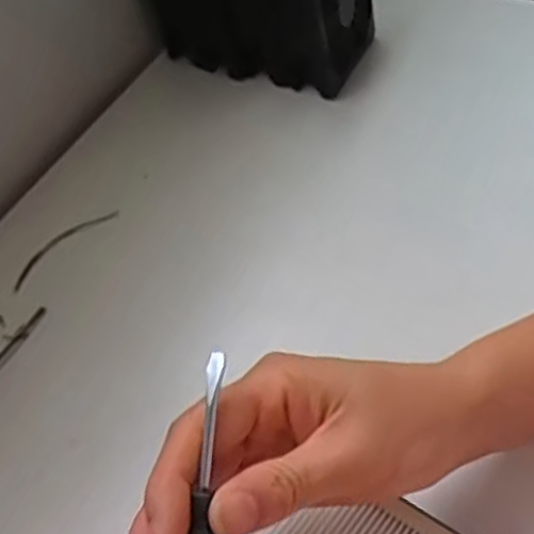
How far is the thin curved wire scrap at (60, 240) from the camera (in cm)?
47.5
